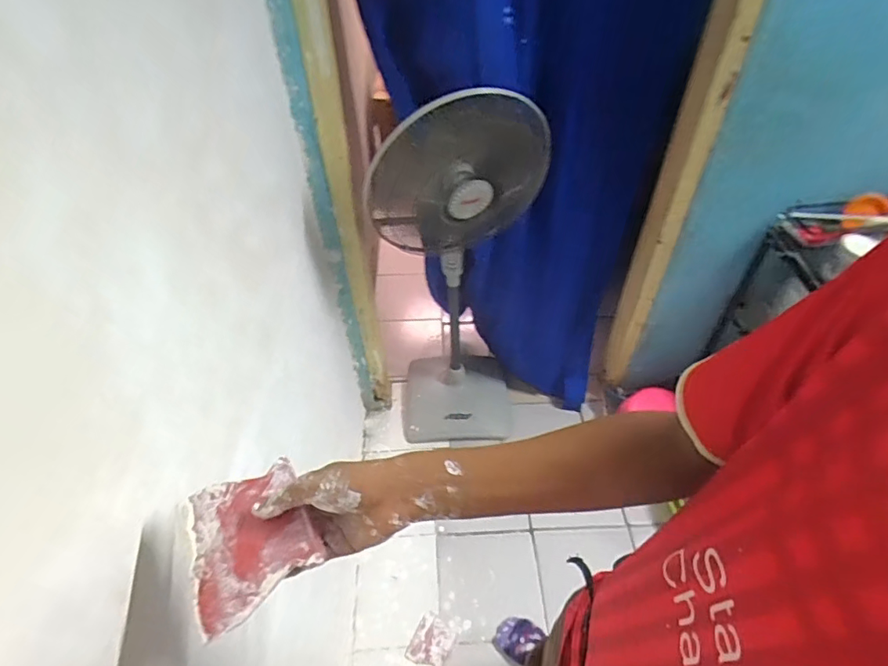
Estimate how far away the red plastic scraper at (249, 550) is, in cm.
43.4
